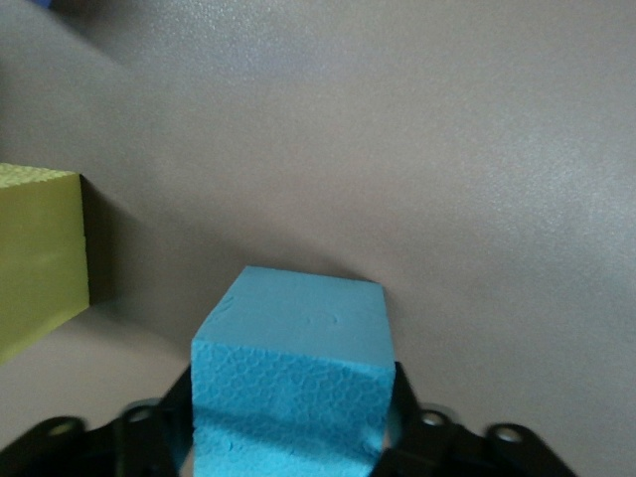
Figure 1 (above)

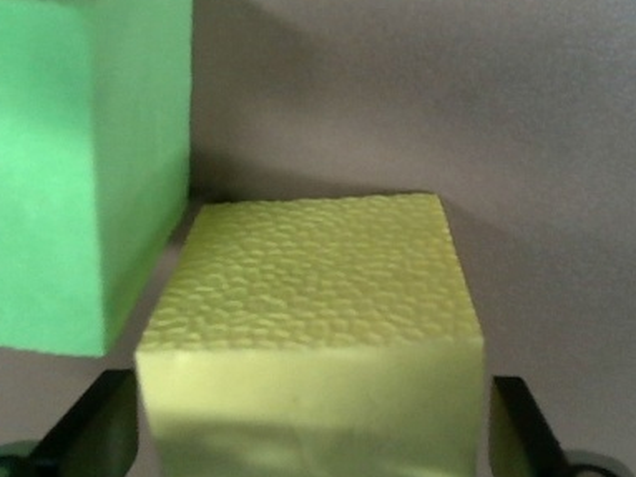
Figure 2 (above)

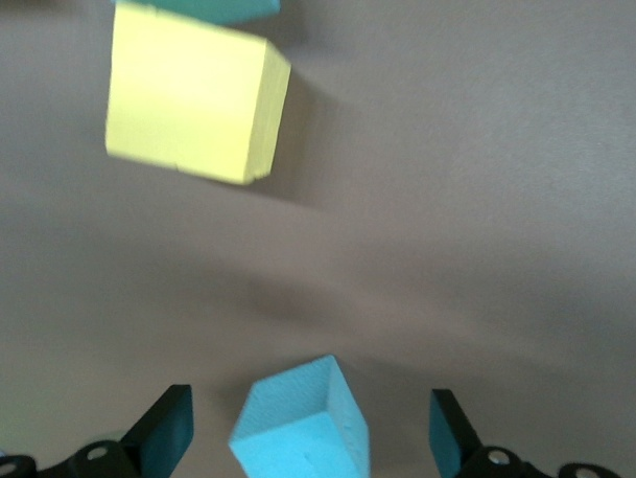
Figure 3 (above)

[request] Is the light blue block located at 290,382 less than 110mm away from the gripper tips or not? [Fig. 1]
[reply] Yes.
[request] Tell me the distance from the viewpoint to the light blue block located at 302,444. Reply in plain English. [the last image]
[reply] Its depth is about 215mm.
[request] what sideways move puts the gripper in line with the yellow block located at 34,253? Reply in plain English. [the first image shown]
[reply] Something like 98mm to the left.
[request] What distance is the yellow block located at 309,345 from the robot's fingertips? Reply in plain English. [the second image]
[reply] Roughly 63mm.
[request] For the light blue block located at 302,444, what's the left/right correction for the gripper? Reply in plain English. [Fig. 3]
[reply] Should be 8mm to the left.
